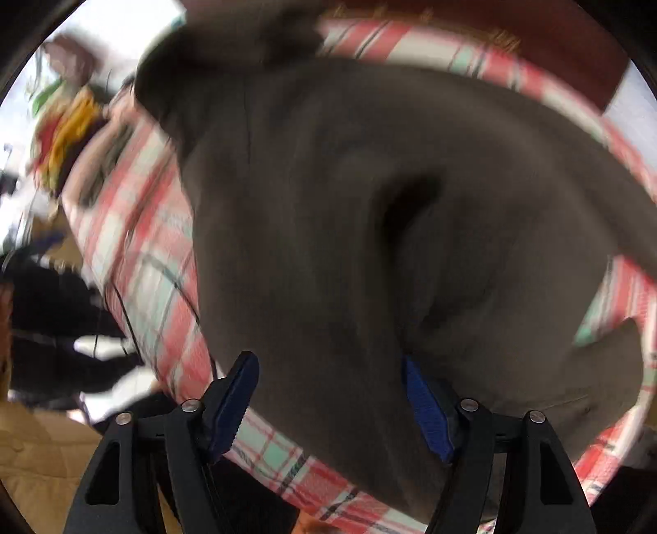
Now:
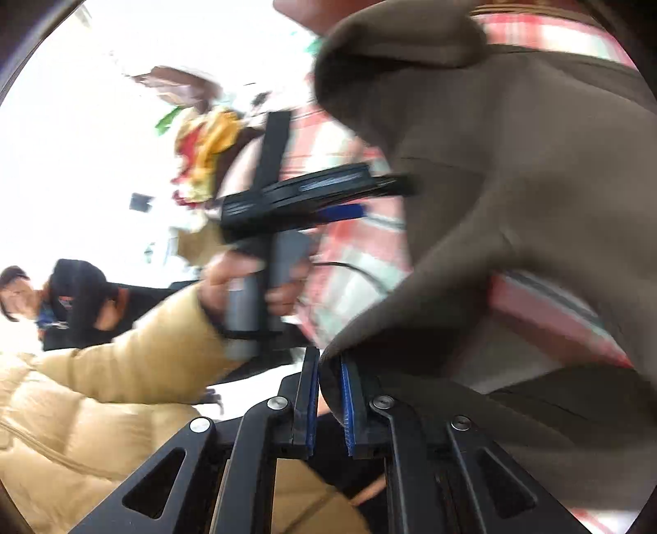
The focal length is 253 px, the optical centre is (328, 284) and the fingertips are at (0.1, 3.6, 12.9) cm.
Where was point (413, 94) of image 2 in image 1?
[221, 95]
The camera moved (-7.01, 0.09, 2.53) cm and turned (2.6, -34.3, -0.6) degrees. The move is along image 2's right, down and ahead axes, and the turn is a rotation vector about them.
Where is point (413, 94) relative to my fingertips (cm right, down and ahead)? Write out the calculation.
In image 1: (221, 95)
Lens distortion: too large to triangulate
Depth ≈ 19.9 cm
Right of the camera ≈ 8.9 cm
Down from the camera ≈ -20.0 cm
Offset = (right, down, depth) − fingertips = (8.9, -20.0, 19.9) − (0.1, 3.6, 12.9) = (8.8, -23.6, 7.0) cm
Between the fingers? no
